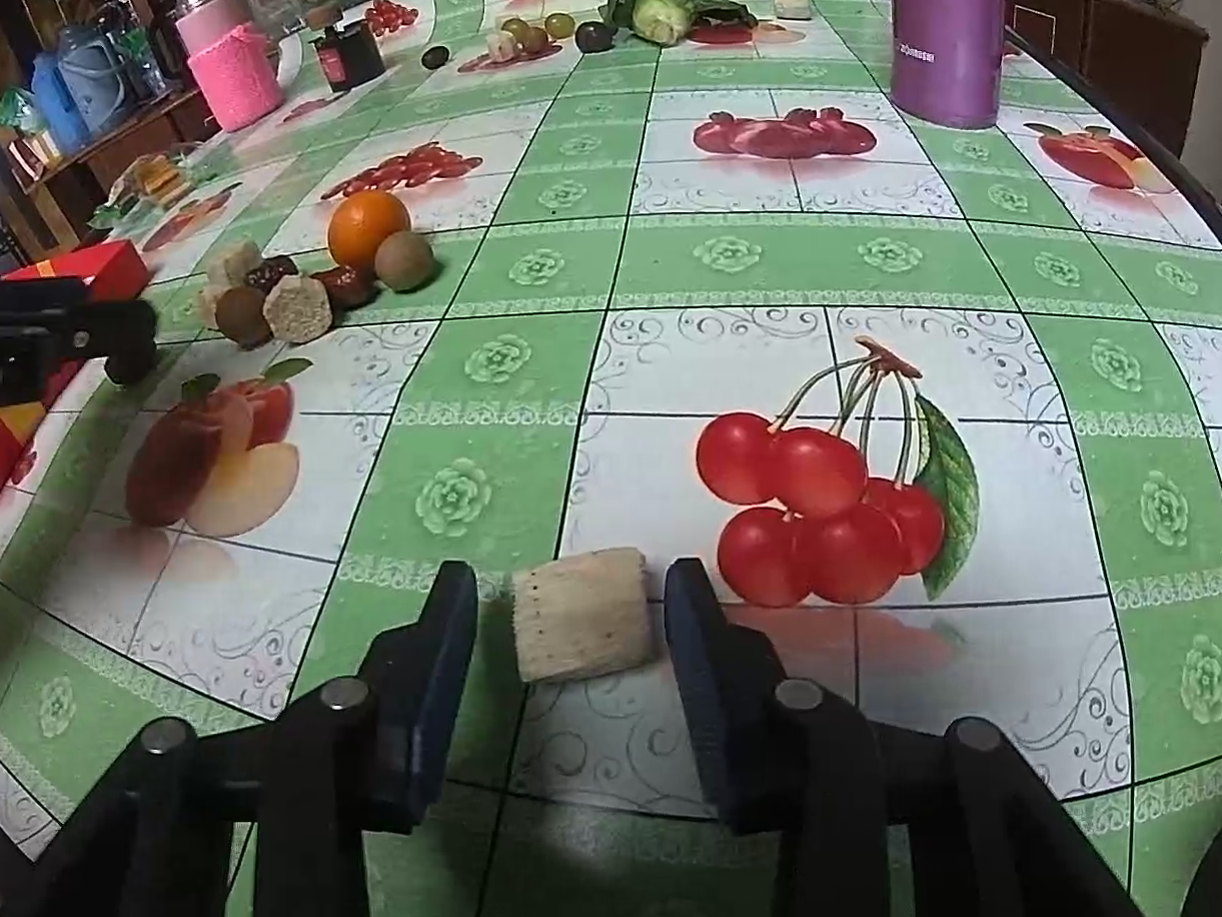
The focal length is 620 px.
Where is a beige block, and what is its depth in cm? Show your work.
Location: (581, 621)
Edge pixels: (513, 623), (645, 607)
Size in the image = sqrt((645 - 513)^2 + (623 - 607)^2) = 133 px
Actual size: about 2.5 cm
Depth = focal length * actual size / size in the image = 620 * 2.5 / 133 = 11.7 cm
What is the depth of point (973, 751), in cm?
6.1
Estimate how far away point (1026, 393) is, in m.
0.14
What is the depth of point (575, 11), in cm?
50.1
